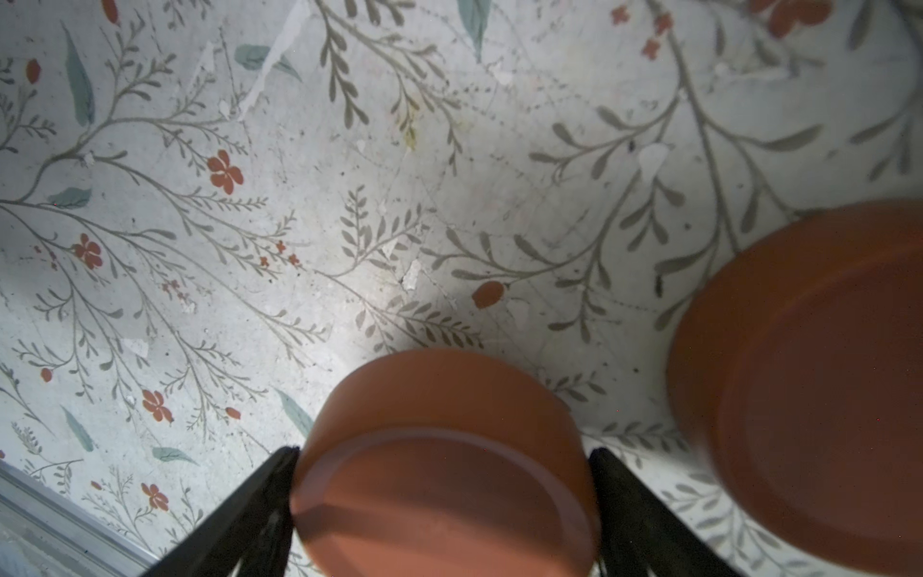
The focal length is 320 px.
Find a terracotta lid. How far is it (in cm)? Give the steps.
Position in the image: (796, 367)
Endpoints: (795, 224), (795, 545)
Size in the image = 545 - 224 = 321 px
True size: about 7.6 cm
Depth = focal length * true size / size in the image = 320 * 7.6 / 321 = 7.6 cm
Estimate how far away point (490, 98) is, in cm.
9.0
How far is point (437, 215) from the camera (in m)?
0.102
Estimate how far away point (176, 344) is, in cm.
14.8
